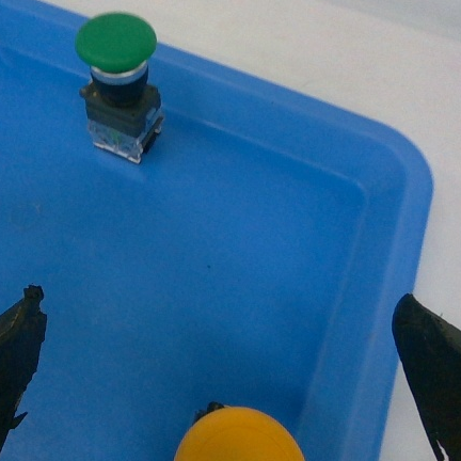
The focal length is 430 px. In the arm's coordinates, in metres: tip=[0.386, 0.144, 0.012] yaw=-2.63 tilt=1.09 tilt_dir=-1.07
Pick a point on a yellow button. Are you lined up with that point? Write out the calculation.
Yellow button: pixel (239, 434)
Going straight down, the gripper lands at: (195, 394)
Gap right in the image: about 0.009 m
Gap up in the image: about -0.023 m
Image right, in the arm's axes = (cos(yaw), sin(yaw)) = (cos(-2.63), sin(-2.63)) = (-0.872, -0.490)
Image up, in the arm's axes = (-sin(yaw), cos(yaw)) = (0.490, -0.872)
Move = gap right * image right + gap up * image up = 0.009 * (-0.872, -0.490) + (-0.023) * (0.490, -0.872) = (-0.019, 0.016) m
Goal = tip + move = (0.386, 0.144) + (-0.019, 0.016) = (0.367, 0.160) m
Length of the move = sqrt((-0.019)^2 + 0.016^2) = 0.025 m
Lined up (within 0.02 m)? 0.025 >= 0.02, so no
